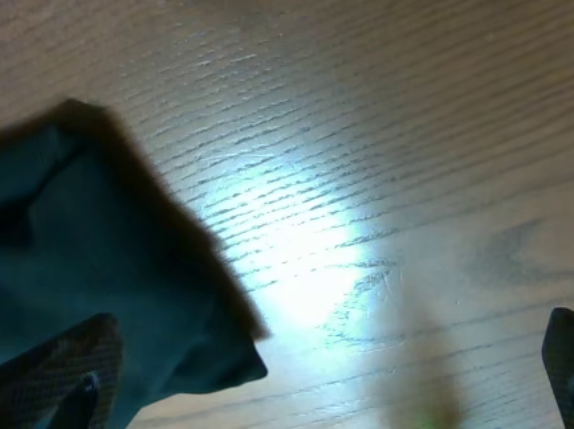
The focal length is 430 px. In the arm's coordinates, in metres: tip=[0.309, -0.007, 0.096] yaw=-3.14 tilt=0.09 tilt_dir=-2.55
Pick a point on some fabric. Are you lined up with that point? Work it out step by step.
Fabric: at (45, 248)
Spot straight below the gripper: (313, 177)
Gap right in the picture ≈ -0.125 m
Gap up in the picture ≈ -0.033 m
Picture right, in the arm's axes = (cos(yaw), sin(yaw)) = (cos(-3.14), sin(-3.14)) = (-1.000, -0.002)
Picture up, in the arm's axes = (-sin(yaw), cos(yaw)) = (0.002, -1.000)
Move = gap right × picture right + gap up × picture up = -0.125 × (-1.000, -0.002) + (-0.033) × (0.002, -1.000) = (0.125, 0.033) m
Target = tip + move = (0.309, -0.007) + (0.125, 0.033) = (0.434, 0.026) m
Length of the move = √(0.125² + 0.033²) = 0.129 m
Lined up (within 0.02 m)? 0.129 ≥ 0.02, so no
